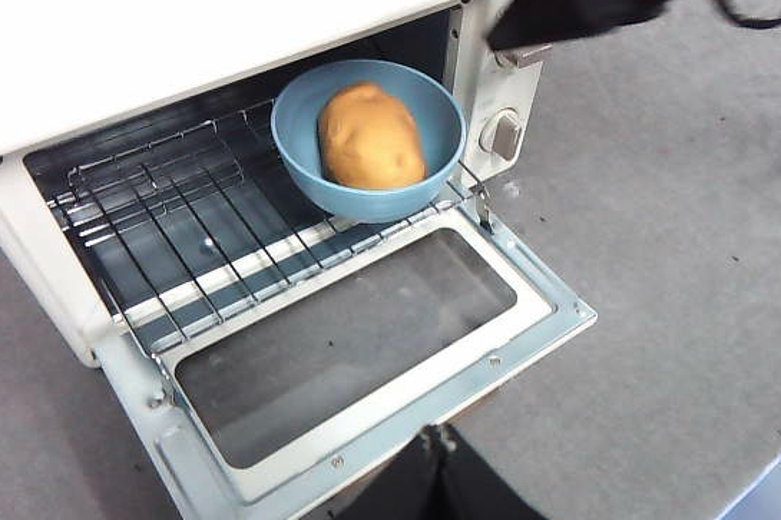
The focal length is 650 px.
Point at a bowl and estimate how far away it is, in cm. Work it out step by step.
Position in the image: (291, 129)
Edges: (274, 141), (466, 141)
Size in the image = 466 − 274 = 192 px
Real size ≈ 11.6 cm
Distance from the camera = focal length × real size ÷ size in the image = 650 × 11.6 ÷ 192 = 39.3 cm
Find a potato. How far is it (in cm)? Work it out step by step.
Position in the image: (371, 133)
Edges: (322, 146), (416, 127)
Size in the image = √((416 − 322)² + (146 − 127)²) = 96 px
Real size ≈ 6.0 cm
Distance from the camera = focal length × real size ÷ size in the image = 650 × 6.0 ÷ 96 = 40.6 cm
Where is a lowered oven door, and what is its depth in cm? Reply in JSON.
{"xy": [343, 358], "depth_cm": 46.6}
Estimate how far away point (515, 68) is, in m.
0.445
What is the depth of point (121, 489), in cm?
40.0
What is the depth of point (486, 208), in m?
0.497
